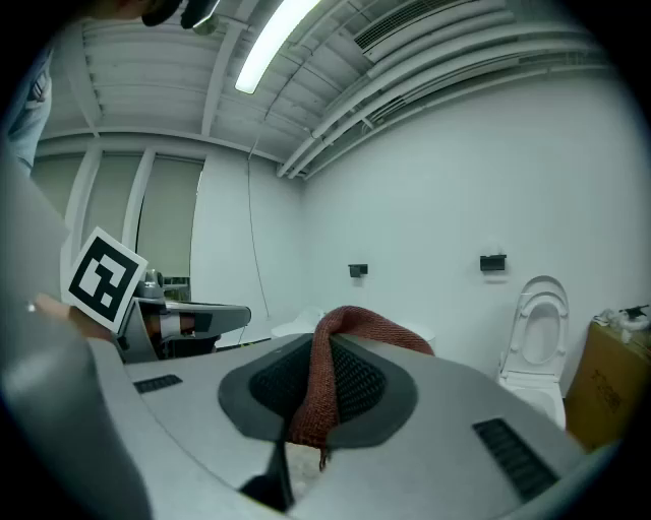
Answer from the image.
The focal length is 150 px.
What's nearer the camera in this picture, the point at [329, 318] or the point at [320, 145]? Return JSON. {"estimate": "point at [329, 318]"}
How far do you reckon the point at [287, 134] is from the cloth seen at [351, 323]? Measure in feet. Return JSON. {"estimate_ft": 8.1}
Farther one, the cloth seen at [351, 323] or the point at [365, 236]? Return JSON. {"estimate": "point at [365, 236]"}
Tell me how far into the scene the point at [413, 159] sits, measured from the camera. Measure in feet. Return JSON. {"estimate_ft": 3.8}
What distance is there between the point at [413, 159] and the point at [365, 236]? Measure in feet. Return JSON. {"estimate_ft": 2.9}
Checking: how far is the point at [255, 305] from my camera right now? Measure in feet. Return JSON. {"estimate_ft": 6.3}
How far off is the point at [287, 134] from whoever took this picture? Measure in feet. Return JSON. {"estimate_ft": 5.8}
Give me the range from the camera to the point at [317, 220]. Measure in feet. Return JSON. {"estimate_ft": 7.2}
